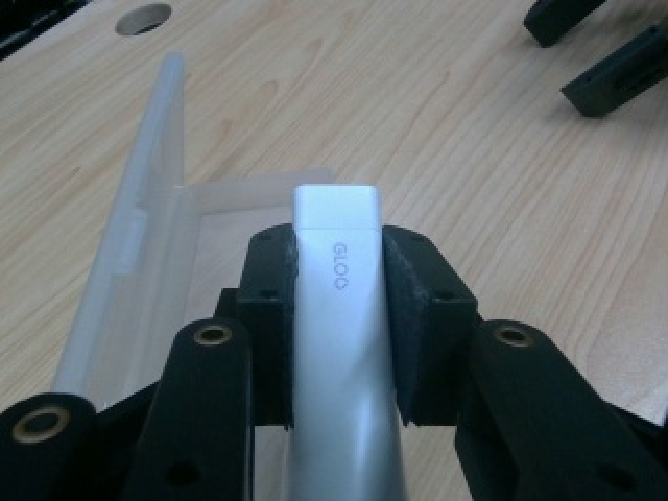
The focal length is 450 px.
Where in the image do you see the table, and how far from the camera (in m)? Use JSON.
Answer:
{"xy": [522, 157], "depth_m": 0.221}

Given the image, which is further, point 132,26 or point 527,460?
point 132,26

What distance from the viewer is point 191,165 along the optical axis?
0.25 m

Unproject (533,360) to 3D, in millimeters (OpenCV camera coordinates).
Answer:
(29, 16, 69)

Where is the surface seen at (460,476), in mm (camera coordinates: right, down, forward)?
(40, 72, 148)

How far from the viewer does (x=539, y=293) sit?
7.11 inches

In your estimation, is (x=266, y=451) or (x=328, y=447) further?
(x=266, y=451)

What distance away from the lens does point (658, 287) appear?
0.578 feet

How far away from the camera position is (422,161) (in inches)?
8.98

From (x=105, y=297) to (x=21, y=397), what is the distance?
0.12 metres

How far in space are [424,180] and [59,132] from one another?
24.3 cm

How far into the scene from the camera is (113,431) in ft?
0.20

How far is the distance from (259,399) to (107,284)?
0.05m

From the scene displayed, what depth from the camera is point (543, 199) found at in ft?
0.67

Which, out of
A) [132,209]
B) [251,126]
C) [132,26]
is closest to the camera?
[132,209]

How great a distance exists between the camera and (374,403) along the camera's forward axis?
84mm

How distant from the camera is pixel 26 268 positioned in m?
0.22

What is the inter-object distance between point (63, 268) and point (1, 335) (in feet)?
0.14
